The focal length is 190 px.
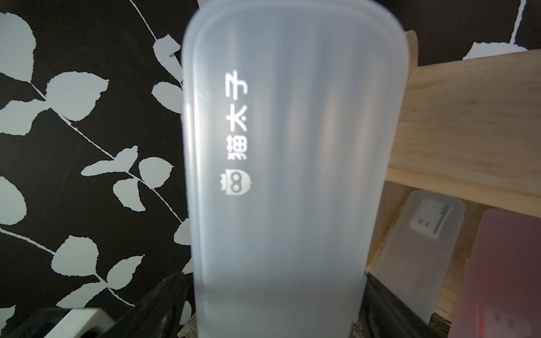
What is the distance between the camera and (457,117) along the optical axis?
0.174 m

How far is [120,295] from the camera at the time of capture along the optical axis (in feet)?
1.669

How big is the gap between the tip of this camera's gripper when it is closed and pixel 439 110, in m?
0.224

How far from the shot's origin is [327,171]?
2.63 inches

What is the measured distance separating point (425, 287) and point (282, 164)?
12.28 inches

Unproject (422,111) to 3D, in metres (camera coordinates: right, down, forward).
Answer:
(0.162, -0.061, 0.198)

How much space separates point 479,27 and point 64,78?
2.332 ft

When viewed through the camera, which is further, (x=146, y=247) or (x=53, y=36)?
(x=146, y=247)

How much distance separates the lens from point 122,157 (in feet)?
1.452

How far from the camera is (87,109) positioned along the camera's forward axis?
387 mm

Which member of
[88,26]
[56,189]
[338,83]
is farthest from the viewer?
[56,189]

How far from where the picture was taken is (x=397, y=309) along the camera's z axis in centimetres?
6.8

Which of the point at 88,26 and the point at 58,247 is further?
the point at 58,247

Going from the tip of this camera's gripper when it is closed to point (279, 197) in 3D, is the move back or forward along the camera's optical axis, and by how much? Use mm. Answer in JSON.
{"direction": "back", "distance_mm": 26}

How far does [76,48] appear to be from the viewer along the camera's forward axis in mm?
357

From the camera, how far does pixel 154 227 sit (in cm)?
52.5

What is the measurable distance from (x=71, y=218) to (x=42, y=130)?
17.6cm

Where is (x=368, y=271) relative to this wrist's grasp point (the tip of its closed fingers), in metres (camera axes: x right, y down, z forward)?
(0.154, 0.090, 0.196)

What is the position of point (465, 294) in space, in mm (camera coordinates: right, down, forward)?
(246, 139, 234)

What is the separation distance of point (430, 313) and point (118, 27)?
27.04 inches

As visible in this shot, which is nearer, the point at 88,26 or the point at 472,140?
the point at 472,140

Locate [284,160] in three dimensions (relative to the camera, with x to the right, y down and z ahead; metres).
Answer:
(0.006, -0.004, 0.066)

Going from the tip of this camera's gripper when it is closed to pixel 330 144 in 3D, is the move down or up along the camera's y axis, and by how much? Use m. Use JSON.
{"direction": "up", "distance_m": 0.060}

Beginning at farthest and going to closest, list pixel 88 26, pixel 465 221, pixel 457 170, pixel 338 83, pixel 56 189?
1. pixel 56 189
2. pixel 88 26
3. pixel 465 221
4. pixel 457 170
5. pixel 338 83

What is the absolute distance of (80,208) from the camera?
1.368ft

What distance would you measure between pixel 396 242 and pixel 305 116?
33.7 centimetres
